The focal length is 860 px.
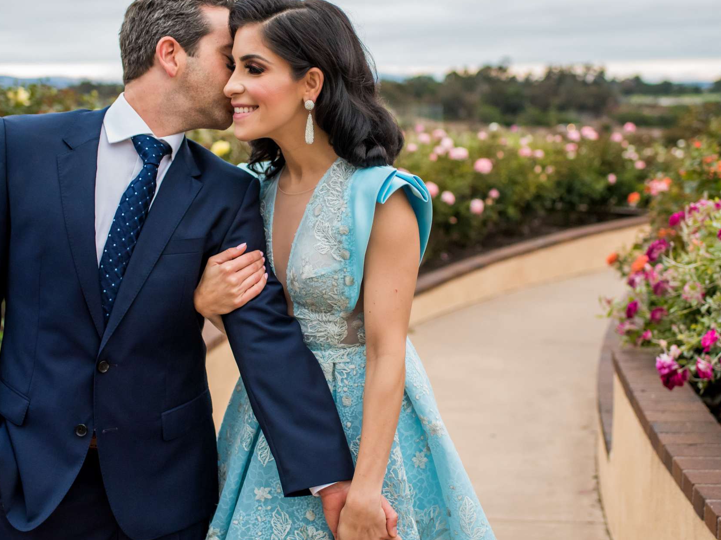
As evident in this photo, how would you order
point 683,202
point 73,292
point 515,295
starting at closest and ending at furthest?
point 73,292 < point 683,202 < point 515,295

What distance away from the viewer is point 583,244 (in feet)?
29.7

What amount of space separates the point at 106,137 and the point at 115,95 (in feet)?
14.1

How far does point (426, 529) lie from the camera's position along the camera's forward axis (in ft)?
6.42

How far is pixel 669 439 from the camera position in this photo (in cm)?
278

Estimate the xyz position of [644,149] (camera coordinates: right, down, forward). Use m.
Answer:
(3.73, -1.59, 11.14)

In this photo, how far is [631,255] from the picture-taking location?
204 inches

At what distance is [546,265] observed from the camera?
8572 mm

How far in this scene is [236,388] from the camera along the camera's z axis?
2.05 metres

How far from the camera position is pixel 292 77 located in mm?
1800

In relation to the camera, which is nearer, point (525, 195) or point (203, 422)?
point (203, 422)

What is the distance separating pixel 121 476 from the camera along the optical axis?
1.78 m

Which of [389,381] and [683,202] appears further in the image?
[683,202]

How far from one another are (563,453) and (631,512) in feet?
3.90

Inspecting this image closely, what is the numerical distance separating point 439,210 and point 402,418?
5.84 m

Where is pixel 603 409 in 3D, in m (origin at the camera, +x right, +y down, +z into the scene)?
(1.22, 0.70, 4.29)

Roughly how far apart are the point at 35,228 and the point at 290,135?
1.82 ft

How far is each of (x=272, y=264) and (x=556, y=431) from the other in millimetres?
3125

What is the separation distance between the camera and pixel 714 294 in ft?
10.8

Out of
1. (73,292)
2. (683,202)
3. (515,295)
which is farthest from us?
(515,295)

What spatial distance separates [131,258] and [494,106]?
54.1 ft

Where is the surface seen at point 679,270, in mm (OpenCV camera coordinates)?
(1295, 2, 3441)

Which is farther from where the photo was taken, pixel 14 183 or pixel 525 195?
pixel 525 195
